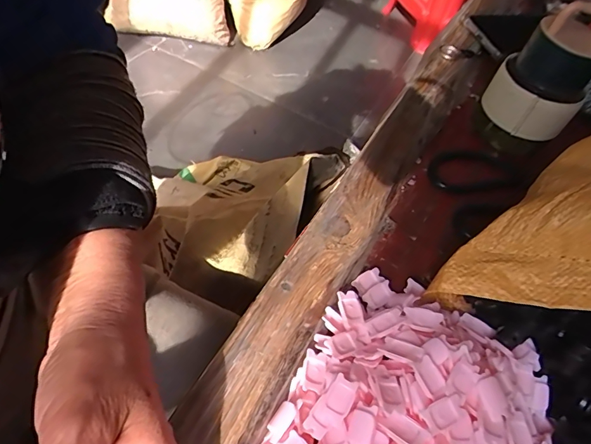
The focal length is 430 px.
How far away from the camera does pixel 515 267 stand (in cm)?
26.1

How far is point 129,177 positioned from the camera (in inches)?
9.42

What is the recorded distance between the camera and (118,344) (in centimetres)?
18.7

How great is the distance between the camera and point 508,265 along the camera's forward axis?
26.2cm

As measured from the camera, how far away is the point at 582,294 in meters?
0.239

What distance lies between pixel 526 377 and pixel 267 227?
0.304m

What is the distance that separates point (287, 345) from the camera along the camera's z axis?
247mm

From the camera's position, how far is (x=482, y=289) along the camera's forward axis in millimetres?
258

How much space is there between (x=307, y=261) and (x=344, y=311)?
0.041 m

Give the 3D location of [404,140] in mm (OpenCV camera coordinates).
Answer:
(96, -72, 374)

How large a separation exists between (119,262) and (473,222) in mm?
262

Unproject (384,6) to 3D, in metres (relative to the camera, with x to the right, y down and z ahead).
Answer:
(0.455, -1.099, 2.180)

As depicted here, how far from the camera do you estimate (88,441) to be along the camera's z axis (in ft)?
0.515

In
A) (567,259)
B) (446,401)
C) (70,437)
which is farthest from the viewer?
(567,259)

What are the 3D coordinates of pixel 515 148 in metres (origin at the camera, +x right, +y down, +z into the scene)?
(0.204, -0.068, 0.390)

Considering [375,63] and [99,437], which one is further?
[375,63]

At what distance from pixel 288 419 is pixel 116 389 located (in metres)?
0.090

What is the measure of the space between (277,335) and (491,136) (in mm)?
290

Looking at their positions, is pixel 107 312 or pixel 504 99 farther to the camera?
pixel 504 99

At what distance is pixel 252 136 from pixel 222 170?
28.8cm

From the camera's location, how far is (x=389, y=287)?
0.292 metres

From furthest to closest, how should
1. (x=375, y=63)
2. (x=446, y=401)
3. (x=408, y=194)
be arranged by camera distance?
1. (x=375, y=63)
2. (x=408, y=194)
3. (x=446, y=401)

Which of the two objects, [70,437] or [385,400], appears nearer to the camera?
[70,437]
